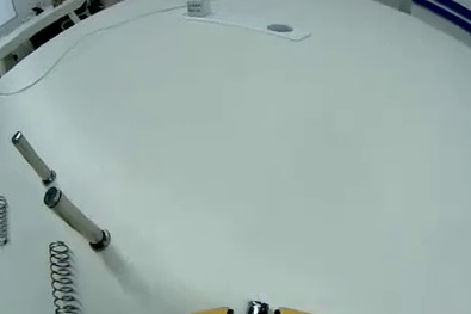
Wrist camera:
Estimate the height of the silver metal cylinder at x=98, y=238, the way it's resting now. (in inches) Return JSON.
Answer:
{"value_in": 2.3}
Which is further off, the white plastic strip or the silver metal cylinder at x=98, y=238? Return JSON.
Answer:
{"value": "white plastic strip"}
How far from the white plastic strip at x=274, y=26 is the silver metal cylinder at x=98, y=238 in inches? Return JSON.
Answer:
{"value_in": 15.0}
